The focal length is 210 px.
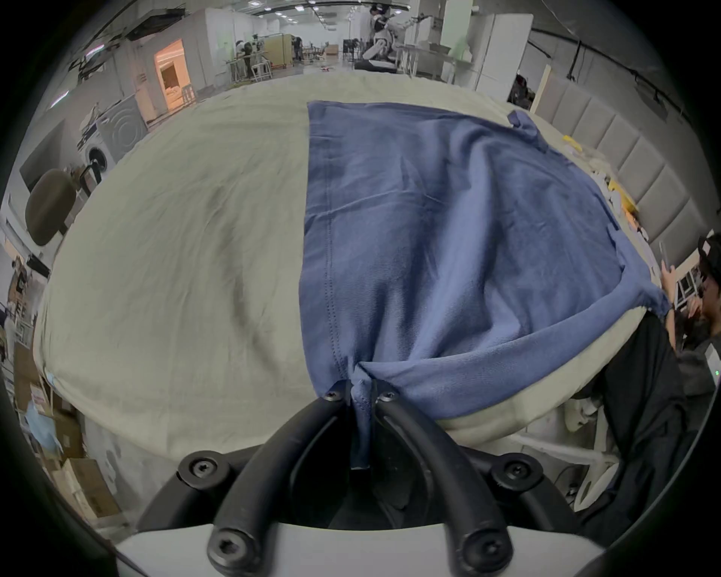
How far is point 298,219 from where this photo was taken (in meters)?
0.16

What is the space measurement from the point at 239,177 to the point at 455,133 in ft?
0.95

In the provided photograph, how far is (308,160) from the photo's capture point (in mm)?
185

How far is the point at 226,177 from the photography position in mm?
177

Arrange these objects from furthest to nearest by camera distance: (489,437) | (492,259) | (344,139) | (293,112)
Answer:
(293,112), (344,139), (492,259), (489,437)

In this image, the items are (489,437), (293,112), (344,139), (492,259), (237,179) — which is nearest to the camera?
(489,437)

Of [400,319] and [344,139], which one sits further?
[344,139]

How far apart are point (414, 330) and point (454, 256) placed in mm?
66

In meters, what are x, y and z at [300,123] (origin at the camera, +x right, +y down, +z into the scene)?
(-0.082, -0.228, 0.228)

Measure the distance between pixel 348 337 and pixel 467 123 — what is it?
1.268ft

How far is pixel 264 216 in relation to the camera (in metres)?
0.16

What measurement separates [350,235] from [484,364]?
12.4 cm

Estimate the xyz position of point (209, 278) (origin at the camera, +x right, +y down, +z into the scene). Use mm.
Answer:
(-115, -8, 137)

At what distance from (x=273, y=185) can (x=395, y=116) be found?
0.23m

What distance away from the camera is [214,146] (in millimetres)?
212

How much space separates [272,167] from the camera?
181mm

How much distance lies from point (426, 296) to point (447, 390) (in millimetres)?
61

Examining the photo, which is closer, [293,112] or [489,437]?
[489,437]

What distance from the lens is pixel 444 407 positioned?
0.347ft

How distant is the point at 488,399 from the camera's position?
110 millimetres

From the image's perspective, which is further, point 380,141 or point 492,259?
point 380,141

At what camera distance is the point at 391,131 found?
22.1 centimetres

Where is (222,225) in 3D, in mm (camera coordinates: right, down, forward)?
(-118, -55, 153)
